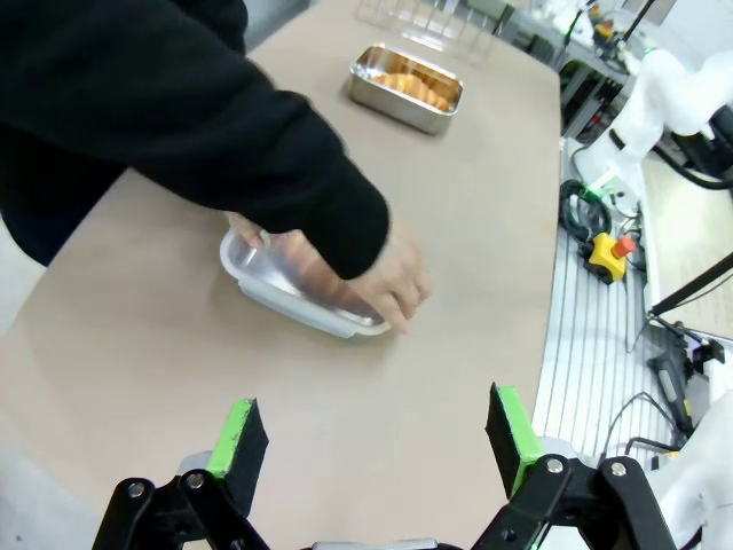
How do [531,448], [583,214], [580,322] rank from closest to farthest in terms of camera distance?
1. [531,448]
2. [580,322]
3. [583,214]

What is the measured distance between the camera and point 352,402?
416mm

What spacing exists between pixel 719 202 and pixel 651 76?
663mm

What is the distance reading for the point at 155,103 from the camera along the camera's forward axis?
228mm

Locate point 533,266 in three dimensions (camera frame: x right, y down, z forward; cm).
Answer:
(24.2, -2.2, 57.3)

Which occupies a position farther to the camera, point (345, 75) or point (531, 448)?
point (345, 75)

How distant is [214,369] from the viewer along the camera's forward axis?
0.395 meters

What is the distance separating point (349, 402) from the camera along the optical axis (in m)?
0.416

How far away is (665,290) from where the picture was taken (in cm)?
75.9

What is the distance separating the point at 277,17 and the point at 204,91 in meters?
2.601

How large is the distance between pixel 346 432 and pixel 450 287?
224 millimetres

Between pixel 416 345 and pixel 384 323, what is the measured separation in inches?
2.34

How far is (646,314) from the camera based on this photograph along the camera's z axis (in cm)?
77.4

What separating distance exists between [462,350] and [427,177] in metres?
0.264

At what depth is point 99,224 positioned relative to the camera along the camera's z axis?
429 mm

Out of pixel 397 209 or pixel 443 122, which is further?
pixel 443 122

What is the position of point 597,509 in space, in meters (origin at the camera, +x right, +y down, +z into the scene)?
(0.059, 0.058, 0.084)

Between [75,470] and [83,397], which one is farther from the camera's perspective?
[83,397]

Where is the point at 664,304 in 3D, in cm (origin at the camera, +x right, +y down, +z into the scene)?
(54.5, 4.1, 62.2)

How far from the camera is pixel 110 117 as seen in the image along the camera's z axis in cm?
22.3

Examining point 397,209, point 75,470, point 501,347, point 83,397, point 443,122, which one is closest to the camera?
point 75,470

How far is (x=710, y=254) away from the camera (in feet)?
2.795

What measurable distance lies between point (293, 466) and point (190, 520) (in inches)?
12.12
